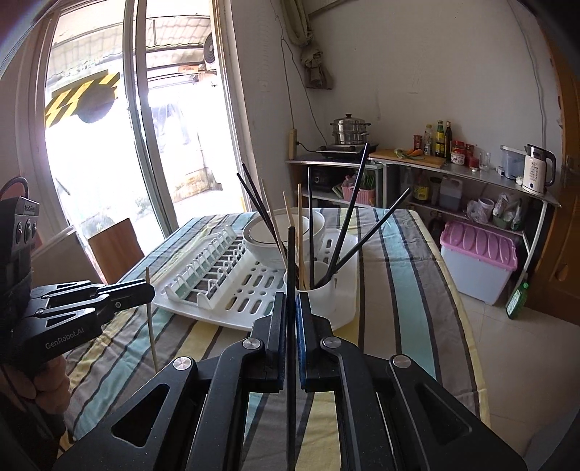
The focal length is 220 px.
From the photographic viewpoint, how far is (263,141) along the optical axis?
141.5 centimetres

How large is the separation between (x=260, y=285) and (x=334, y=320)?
156 millimetres

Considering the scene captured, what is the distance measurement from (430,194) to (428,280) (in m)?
1.26

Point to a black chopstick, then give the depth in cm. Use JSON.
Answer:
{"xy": [291, 261], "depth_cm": 14.5}

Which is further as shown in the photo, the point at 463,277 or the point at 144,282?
the point at 463,277

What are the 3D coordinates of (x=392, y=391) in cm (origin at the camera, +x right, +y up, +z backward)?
(3.4, -4.8, -5.4)

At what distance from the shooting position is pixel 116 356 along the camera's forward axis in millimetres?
260

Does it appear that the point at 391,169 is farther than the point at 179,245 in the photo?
Yes

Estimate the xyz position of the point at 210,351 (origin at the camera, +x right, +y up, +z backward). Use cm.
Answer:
(-11.2, -15.5, -28.0)

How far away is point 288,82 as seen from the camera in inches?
53.37

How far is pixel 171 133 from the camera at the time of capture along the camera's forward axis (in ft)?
7.12

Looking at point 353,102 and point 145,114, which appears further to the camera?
point 353,102

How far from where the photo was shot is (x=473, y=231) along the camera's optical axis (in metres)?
1.05

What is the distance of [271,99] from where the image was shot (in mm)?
1329

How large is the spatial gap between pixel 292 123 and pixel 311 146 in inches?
10.93

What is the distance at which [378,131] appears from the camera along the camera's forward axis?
144.7 centimetres

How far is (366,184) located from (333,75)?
1.02 meters

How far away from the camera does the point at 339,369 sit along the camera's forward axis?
6.5 centimetres
